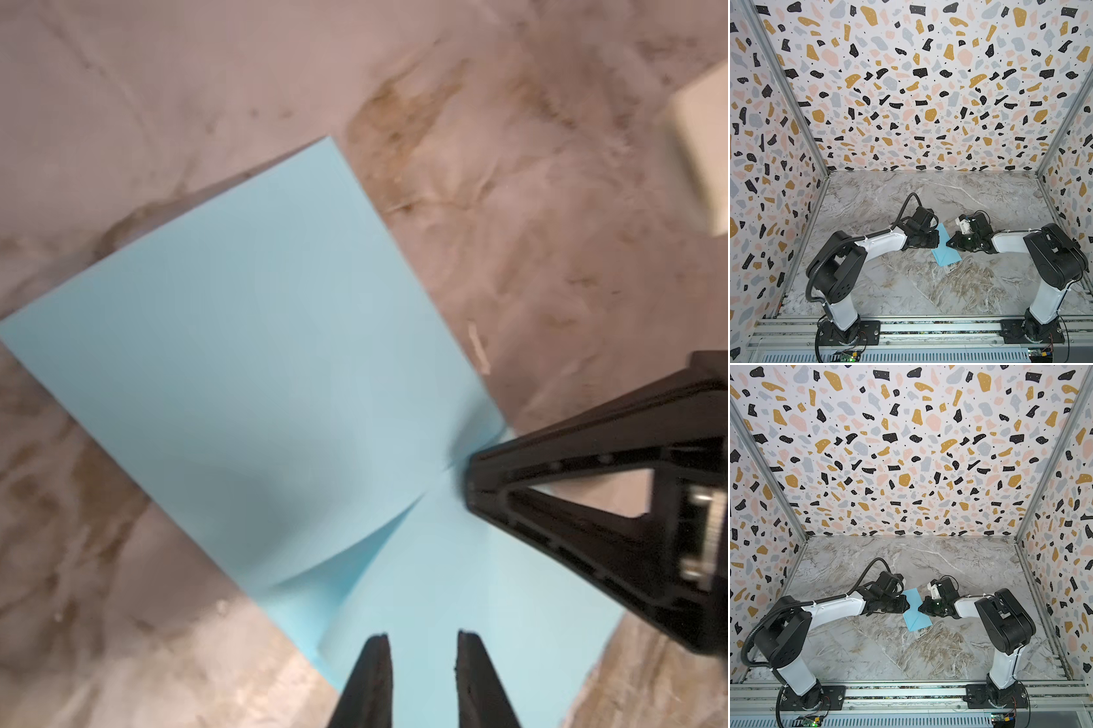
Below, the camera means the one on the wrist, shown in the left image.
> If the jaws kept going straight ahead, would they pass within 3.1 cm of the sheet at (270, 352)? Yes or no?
No
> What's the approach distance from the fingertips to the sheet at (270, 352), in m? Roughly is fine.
Approx. 0.06 m
